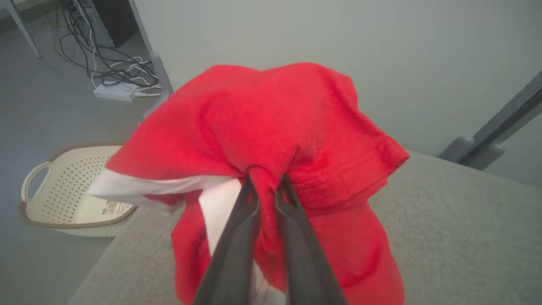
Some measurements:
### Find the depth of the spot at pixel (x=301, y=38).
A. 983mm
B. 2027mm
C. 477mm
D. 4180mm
C

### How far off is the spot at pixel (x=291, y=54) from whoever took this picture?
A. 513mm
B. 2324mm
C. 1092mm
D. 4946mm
A

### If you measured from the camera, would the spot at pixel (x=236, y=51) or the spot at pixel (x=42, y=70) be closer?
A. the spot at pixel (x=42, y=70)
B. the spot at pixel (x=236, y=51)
B

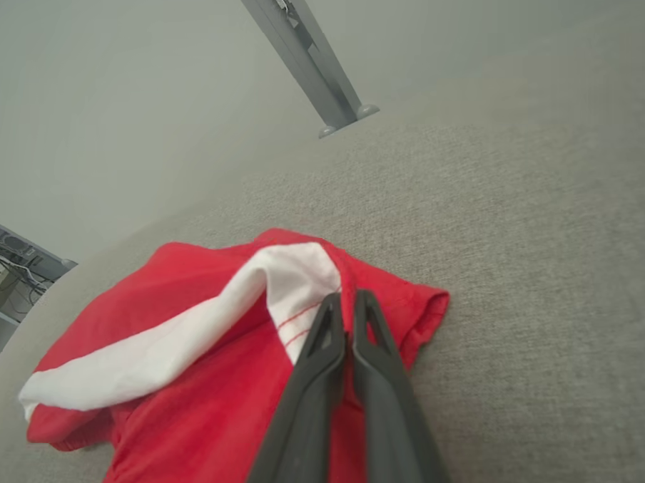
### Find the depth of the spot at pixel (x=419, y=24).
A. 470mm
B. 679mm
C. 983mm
A

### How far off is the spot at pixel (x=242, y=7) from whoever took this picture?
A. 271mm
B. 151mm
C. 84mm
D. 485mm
D

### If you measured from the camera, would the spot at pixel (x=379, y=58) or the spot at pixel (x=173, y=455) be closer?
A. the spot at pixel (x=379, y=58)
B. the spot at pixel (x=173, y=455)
B

